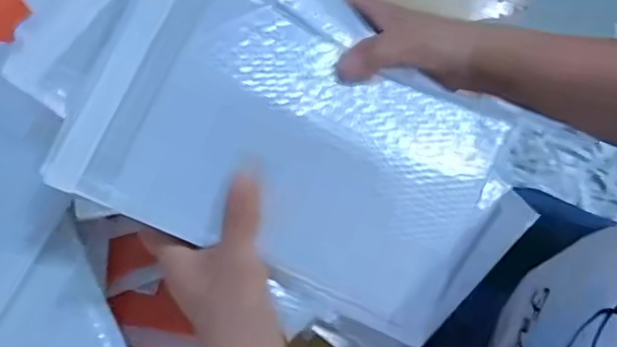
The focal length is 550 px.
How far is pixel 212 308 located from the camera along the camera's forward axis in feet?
1.18

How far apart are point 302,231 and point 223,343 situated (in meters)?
0.09

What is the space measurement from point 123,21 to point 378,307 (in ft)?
0.81

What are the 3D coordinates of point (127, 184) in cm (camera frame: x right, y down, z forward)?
(-11.5, 0.7, 36.2)

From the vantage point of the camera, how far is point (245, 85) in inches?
14.18

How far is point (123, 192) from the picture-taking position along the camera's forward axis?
1.186 feet

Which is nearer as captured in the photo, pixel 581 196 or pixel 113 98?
pixel 113 98

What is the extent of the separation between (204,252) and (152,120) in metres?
0.09

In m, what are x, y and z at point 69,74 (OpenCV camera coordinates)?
(-0.149, -0.063, 0.351)

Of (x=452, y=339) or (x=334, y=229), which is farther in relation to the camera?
(x=452, y=339)

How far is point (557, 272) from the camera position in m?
0.41

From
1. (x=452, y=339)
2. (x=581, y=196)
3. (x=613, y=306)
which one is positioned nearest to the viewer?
(x=613, y=306)

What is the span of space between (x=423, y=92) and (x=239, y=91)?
0.13 metres

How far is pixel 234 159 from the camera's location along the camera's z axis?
0.37 m

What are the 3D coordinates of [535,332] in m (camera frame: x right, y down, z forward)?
(0.162, 0.113, 0.393)

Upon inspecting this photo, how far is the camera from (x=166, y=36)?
354mm

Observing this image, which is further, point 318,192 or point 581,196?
point 581,196

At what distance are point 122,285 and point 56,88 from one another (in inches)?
7.11

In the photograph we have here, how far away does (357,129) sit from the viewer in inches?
14.41

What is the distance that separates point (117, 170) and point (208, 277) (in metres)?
0.09

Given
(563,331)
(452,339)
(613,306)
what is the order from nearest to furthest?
(613,306), (563,331), (452,339)

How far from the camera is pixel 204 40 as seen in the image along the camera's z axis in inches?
14.07

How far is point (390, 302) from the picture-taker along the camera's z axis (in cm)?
37.0
